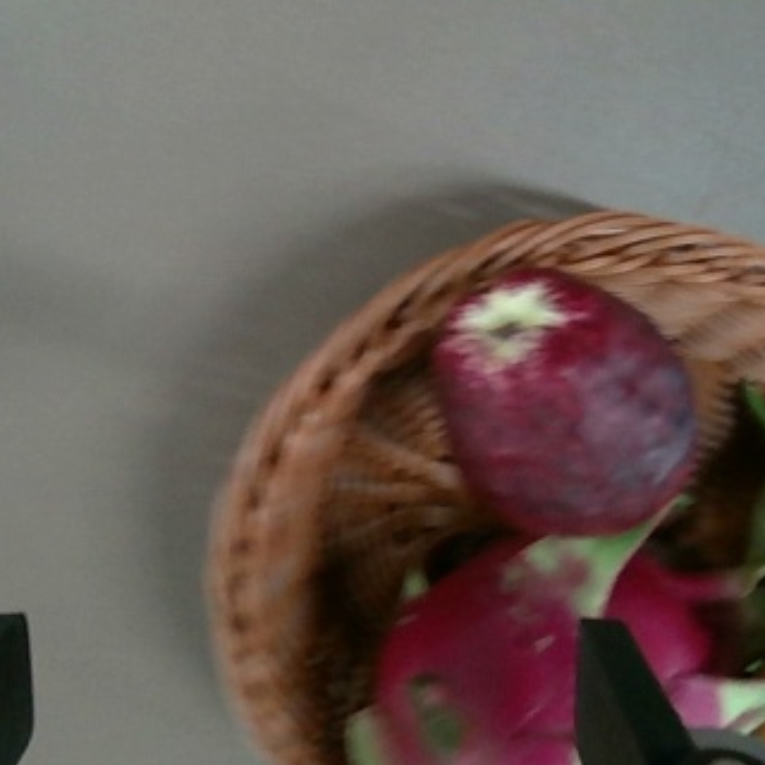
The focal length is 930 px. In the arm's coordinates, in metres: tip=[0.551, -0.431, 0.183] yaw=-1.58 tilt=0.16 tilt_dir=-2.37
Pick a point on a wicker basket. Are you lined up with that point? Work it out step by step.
Wicker basket: at (345, 491)
Spot straight below the gripper: (284, 457)
Offset right in the picture ≈ 0.021 m
Offset up in the picture ≈ -0.028 m
Picture right, in the arm's axes = (cos(yaw), sin(yaw)) = (cos(-1.58), sin(-1.58)) = (-0.009, -1.000)
Picture up, in the arm's axes = (-sin(yaw), cos(yaw)) = (1.000, -0.009)
Move = offset right · picture right + offset up · picture up = 0.021 · (-0.009, -1.000) + (-0.028) · (1.000, -0.009) = (-0.028, -0.021) m
New position = tip + move = (0.551, -0.431) + (-0.028, -0.021) = (0.523, -0.452) m
Distance to move = √((-0.028)² + (-0.021)²) = 0.035 m
Lined up (within 0.02 m)? 0.035 ≥ 0.02, so no
